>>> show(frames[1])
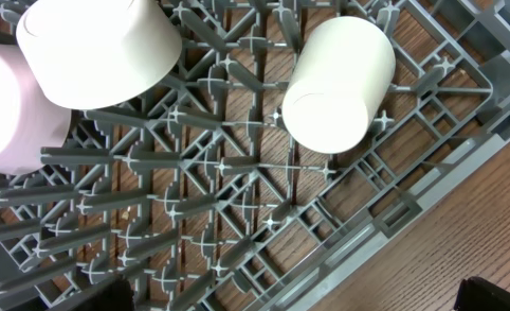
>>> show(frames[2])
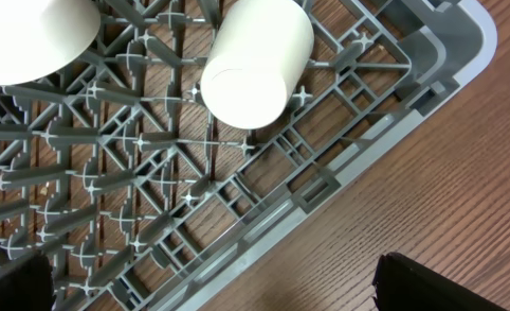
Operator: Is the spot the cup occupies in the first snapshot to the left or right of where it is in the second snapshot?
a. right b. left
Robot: a. right
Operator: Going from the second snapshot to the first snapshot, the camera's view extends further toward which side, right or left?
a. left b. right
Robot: a. left
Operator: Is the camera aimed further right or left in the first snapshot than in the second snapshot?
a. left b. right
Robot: a. left
